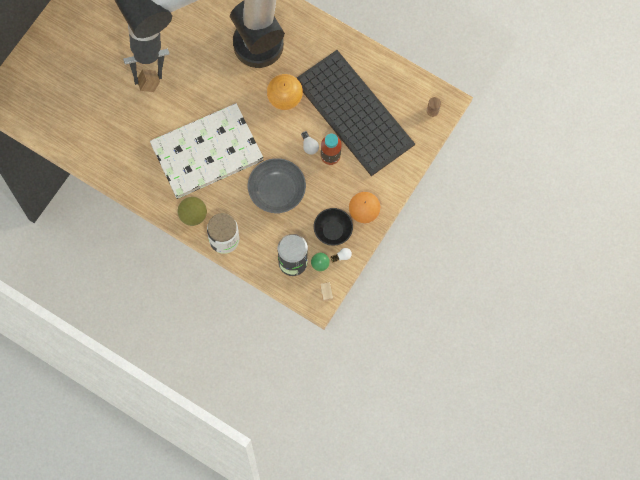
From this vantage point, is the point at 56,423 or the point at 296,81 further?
the point at 56,423

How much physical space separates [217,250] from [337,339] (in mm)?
939

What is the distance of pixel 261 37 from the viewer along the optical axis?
124.29 inches

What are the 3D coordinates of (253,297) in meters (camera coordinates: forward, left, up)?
(4.033, 0.194, -0.168)

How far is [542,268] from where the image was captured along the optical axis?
13.351ft

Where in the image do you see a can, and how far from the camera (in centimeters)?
[292,254], 303.8 centimeters

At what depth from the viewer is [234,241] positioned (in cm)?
310.8

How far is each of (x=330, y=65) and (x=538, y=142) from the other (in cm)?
110.9

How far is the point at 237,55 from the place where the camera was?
3.288 meters

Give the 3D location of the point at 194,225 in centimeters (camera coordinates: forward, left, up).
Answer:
(315.2, 28.6, 3.3)

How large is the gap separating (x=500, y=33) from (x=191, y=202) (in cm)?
154.1

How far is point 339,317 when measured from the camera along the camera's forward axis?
401.8 centimetres

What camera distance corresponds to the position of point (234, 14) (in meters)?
3.190

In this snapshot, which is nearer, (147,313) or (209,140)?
(209,140)

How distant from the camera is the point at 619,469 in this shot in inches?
153.54

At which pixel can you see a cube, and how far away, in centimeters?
[148,80], 314.3 centimeters

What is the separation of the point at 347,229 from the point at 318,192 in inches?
4.54

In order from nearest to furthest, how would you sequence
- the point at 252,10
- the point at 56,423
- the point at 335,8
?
1. the point at 252,10
2. the point at 56,423
3. the point at 335,8

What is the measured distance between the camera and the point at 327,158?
3192 mm
